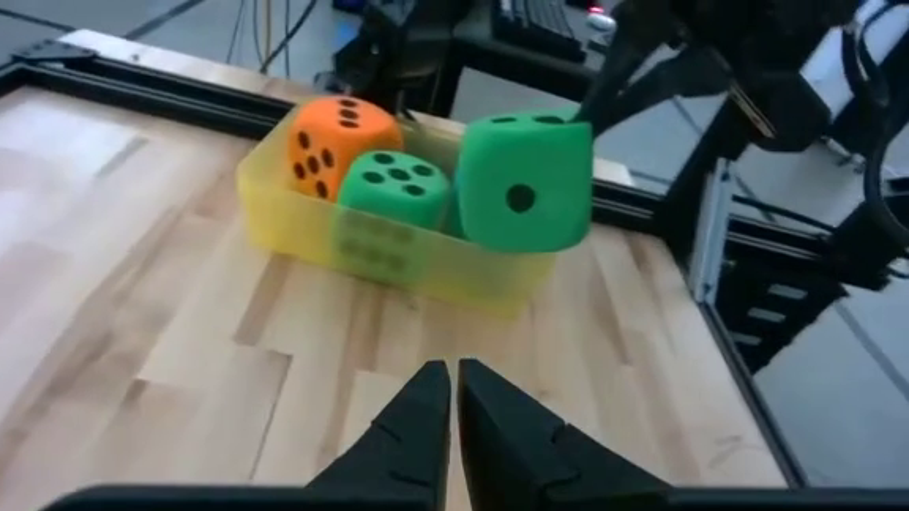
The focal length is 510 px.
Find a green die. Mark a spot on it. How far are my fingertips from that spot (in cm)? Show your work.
Where the fingertips would meet: at (455, 378), depth ≈ 11.0 cm
Green die: at (524, 166), depth ≈ 31.6 cm
Ahead = object depth - fingertip depth = 31.6 - 11.0 = 20.6 cm
Right of the fingertips ≈ 6.2 cm
Down from the fingertips ≈ -9.5 cm
Distance = √(ahead² + right² + down²) = √(20.6² + 6.2² + (-9.5)²) = 23.5 cm
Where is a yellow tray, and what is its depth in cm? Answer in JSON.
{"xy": [398, 254], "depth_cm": 39.5}
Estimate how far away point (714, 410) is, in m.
0.40
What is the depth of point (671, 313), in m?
0.49
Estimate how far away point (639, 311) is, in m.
0.48
